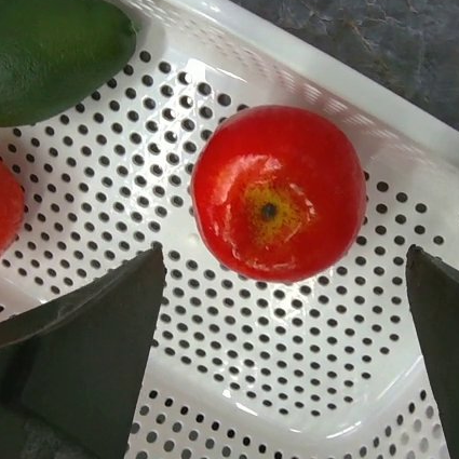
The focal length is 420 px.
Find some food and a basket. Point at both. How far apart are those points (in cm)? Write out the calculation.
Food: at (278, 186), depth: about 16.0 cm
Basket: at (305, 369), depth: about 26.2 cm
Gap in the image plane: about 11.2 cm
Depth gap = 26.2 - 16.0 = 10.2 cm
Total distance = sqrt(gap in the image plane^2 + depth gap^2) = sqrt(11.2^2 + 10.2^2) = 15.1 cm
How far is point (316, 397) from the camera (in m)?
0.27
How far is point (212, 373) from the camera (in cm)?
27.2
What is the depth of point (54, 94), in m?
0.19
